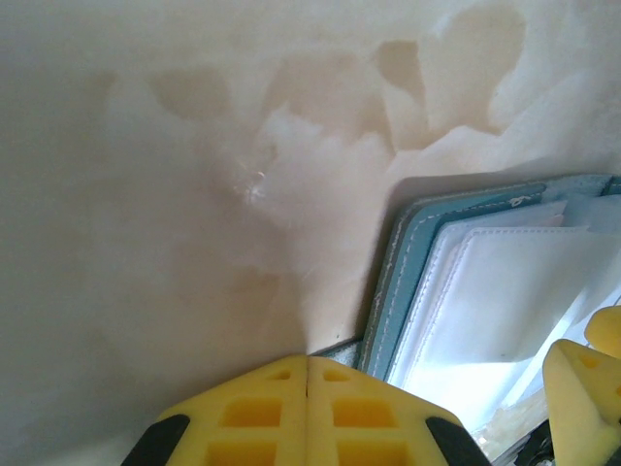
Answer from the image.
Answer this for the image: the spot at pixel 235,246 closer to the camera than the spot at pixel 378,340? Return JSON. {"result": true}
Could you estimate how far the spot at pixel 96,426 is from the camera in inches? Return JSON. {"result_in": 2.7}
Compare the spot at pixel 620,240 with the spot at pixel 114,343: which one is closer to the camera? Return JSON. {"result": "spot at pixel 114,343"}
